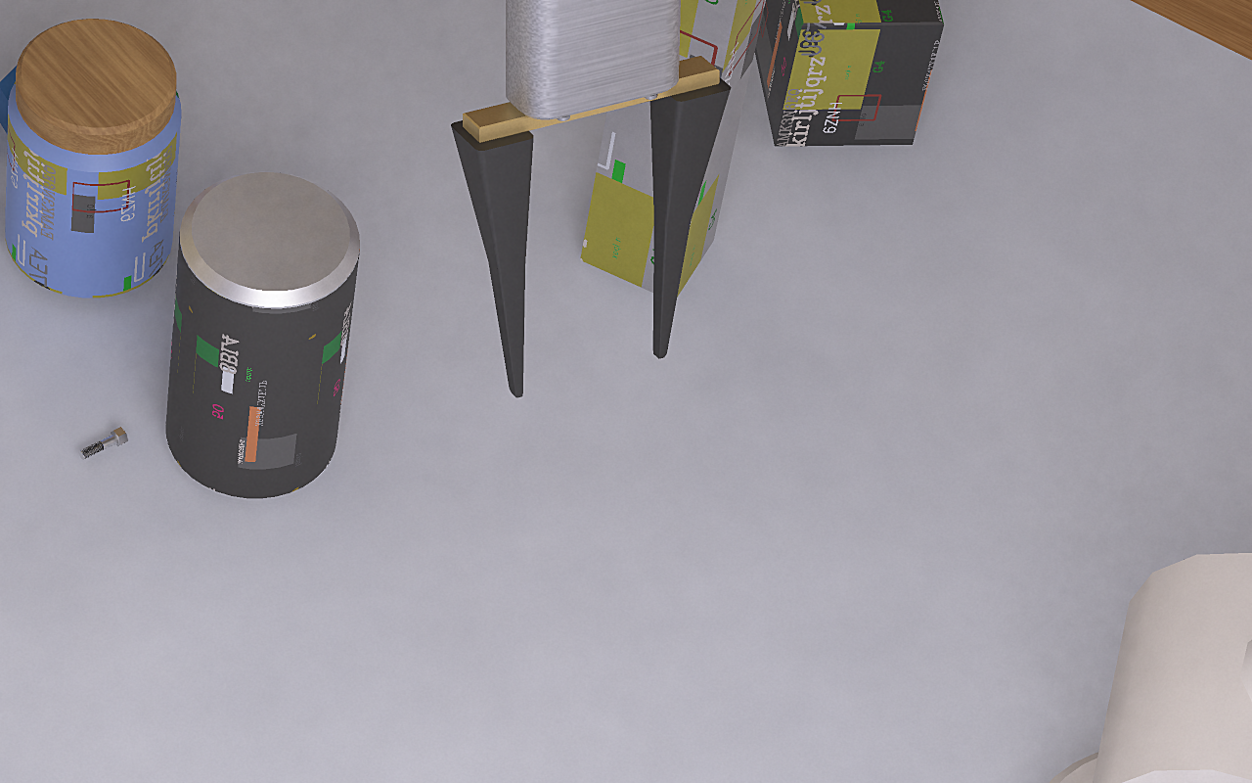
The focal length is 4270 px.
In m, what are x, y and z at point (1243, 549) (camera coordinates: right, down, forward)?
(0.243, 0.062, 1.684)

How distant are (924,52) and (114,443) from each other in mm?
375

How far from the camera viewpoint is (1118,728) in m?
1.454

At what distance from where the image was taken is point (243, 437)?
1.603 metres

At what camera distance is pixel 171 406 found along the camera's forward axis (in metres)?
1.623

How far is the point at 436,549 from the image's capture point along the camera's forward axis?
1633mm

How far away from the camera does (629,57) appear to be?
4.754ft

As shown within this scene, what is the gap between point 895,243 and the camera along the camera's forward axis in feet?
5.786

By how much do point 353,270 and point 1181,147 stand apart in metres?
0.428

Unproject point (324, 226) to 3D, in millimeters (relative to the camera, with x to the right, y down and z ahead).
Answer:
(-111, -60, 1567)

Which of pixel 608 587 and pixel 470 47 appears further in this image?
pixel 470 47

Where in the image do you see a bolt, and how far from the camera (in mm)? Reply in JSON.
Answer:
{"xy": [105, 443], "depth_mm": 1639}

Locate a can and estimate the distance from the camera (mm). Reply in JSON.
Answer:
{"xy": [260, 334], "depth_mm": 1556}

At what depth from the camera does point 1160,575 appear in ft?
4.889

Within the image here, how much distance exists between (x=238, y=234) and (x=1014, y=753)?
350mm

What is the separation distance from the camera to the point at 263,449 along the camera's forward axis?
63.31 inches

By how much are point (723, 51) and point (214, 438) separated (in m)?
0.241

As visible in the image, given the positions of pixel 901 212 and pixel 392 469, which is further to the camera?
pixel 901 212

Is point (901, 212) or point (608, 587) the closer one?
point (608, 587)
